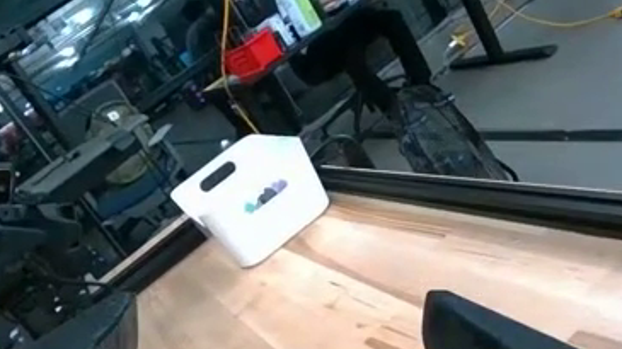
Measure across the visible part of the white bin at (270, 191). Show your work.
Physical span ~ 13.4 cm
Opposite edges: (209, 232), (307, 156)
Span in pixels = sqrt((307 - 209)**2 + (232 - 156)**2) = 124 px
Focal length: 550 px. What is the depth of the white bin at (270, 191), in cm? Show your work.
Distance = focal length * physical span / span in pixels = 550 * 13.4 / 124 = 59.4 cm
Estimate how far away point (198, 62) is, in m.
4.36
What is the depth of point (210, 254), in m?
0.71
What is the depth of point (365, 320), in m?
0.41
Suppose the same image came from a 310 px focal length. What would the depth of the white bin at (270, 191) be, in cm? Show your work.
Distance = focal length * physical span / span in pixels = 310 * 13.4 / 124 = 33.5 cm
